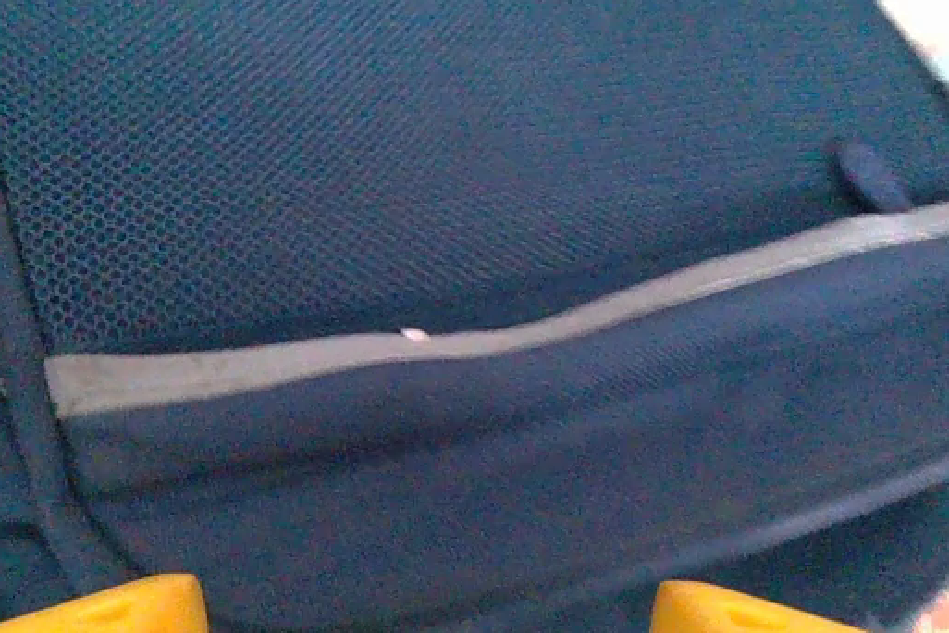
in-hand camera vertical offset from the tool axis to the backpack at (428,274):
Up: 1.6 cm.
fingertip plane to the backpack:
8.3 cm.
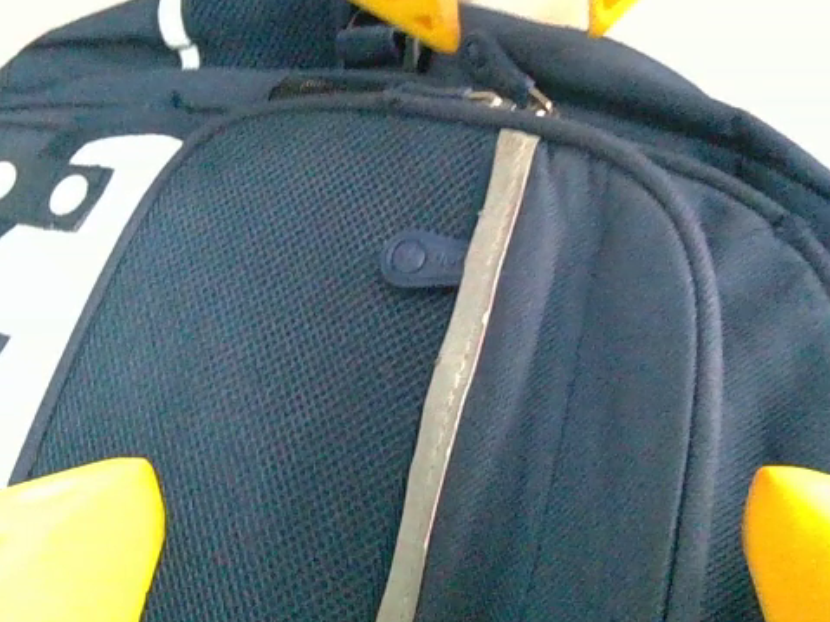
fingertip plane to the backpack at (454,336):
4.9 cm.
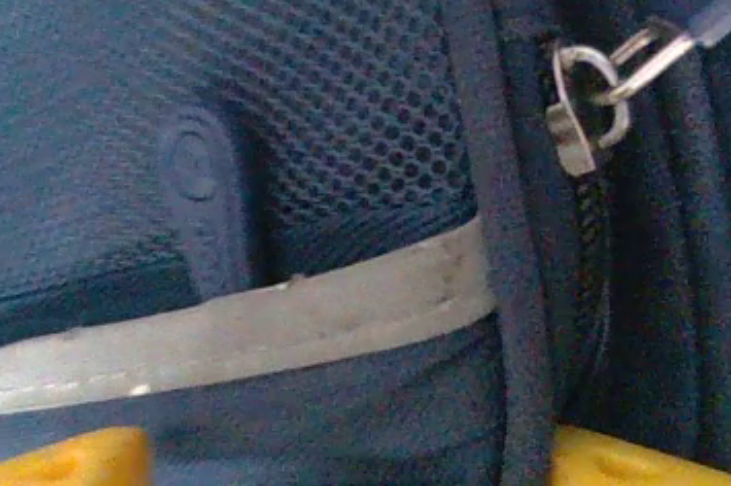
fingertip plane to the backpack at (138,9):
2.9 cm.
